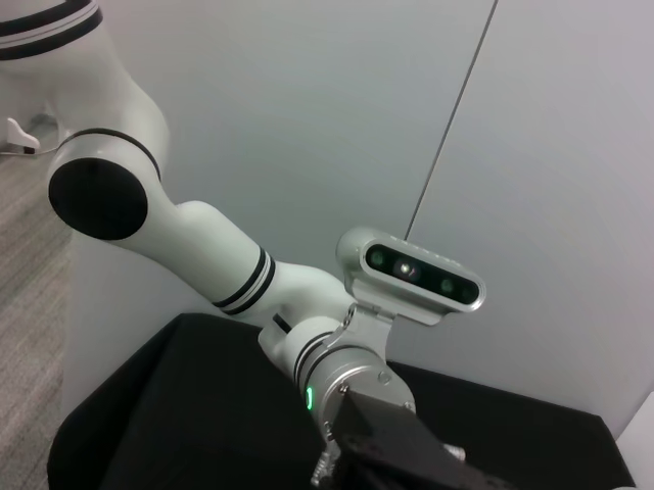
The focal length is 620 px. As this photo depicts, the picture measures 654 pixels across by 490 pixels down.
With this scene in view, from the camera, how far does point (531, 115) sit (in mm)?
675

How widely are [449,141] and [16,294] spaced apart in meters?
1.80

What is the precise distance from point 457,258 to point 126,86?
0.48m

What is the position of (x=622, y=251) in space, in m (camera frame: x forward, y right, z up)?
(0.746, 0.345, -0.006)

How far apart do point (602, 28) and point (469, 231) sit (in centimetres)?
25.9

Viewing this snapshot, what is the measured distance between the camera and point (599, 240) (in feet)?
2.43

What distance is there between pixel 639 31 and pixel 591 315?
0.35 metres

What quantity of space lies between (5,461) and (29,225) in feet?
3.65

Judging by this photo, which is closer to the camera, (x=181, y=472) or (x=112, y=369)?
(x=181, y=472)

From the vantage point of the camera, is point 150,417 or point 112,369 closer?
point 150,417

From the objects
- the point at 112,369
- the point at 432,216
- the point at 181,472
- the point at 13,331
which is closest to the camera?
the point at 181,472

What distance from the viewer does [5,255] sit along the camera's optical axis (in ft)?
7.18

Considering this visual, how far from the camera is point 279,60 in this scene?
67.4 centimetres

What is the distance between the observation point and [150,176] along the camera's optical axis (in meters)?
0.40

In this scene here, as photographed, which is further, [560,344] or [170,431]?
[560,344]

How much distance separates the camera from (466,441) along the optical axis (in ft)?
2.55

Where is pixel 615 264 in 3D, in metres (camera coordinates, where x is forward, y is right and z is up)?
(0.756, 0.341, -0.022)

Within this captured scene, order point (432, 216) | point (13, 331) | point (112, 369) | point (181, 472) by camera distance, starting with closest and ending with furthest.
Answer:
point (181, 472), point (432, 216), point (112, 369), point (13, 331)

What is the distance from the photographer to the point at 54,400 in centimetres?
172.8

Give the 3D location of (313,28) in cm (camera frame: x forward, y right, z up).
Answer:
(65.4, -2.2, 23.0)

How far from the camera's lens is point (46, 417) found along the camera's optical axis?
1.68 meters

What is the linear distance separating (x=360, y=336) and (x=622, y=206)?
451 millimetres

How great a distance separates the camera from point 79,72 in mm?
380
